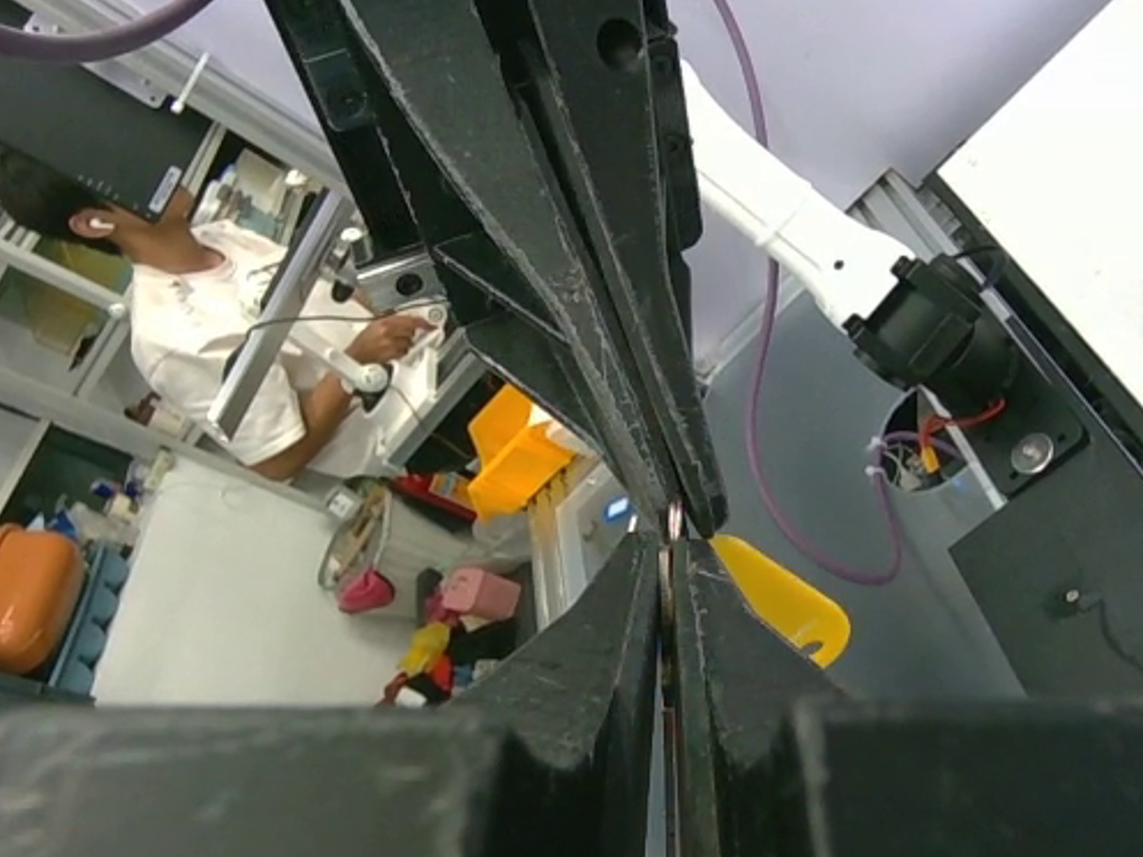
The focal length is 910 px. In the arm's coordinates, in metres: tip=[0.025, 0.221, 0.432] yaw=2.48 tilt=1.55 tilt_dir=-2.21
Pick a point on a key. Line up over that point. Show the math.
Key: pixel (678, 519)
Where the gripper would land: right of the picture
Offset right in the picture ~ 0.004 m
Offset up in the picture ~ 0.005 m
Picture right, in the arm's axes = (cos(yaw), sin(yaw)) = (cos(2.48), sin(2.48)) = (-0.789, 0.614)
Picture up, in the arm's axes = (-sin(yaw), cos(yaw)) = (-0.614, -0.789)
Move = offset right * picture right + offset up * picture up = 0.004 * (-0.789, 0.614) + 0.005 * (-0.614, -0.789) = (-0.006, -0.001) m
New position = tip + move = (0.025, 0.221) + (-0.006, -0.001) = (0.019, 0.220) m
Distance to move = sqrt((-0.006)**2 + (-0.001)**2) = 0.006 m
Lined up already (within 0.02 m)? 0.006 < 0.02, so yes
